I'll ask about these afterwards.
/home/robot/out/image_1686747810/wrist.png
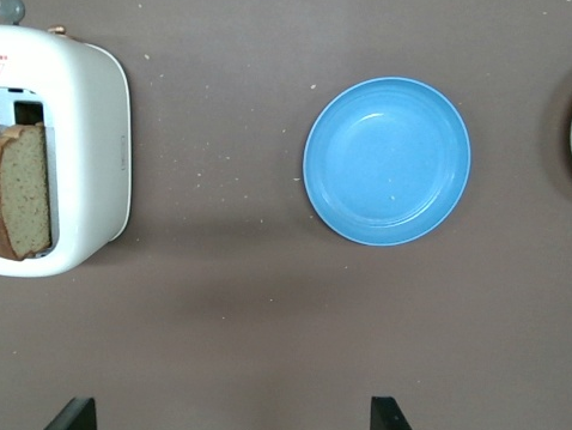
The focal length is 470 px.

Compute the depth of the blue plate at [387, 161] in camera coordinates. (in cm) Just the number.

57.2

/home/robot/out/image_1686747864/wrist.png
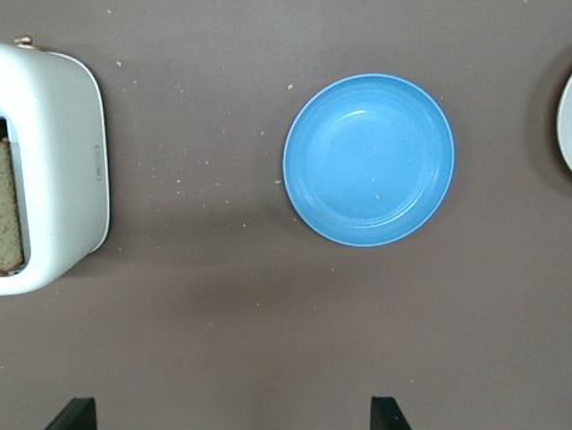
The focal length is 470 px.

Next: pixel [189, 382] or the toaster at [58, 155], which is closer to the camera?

toaster at [58, 155]

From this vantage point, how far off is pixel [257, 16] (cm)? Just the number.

51.9

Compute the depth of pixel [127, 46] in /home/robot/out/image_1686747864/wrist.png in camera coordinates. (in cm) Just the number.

51.7

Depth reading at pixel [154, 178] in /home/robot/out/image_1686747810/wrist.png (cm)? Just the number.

56.5

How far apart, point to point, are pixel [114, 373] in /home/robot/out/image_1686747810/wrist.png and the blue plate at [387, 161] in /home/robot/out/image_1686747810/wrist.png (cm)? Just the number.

46.0

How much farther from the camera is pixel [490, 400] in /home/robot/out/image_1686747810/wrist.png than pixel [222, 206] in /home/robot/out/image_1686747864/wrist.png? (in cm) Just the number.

9.6

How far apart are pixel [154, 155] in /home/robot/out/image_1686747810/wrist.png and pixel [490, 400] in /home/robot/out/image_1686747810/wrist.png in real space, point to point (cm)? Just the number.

57.4

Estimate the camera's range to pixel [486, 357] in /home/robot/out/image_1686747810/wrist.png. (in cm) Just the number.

64.7

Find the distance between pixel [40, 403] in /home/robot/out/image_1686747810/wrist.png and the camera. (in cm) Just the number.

62.5

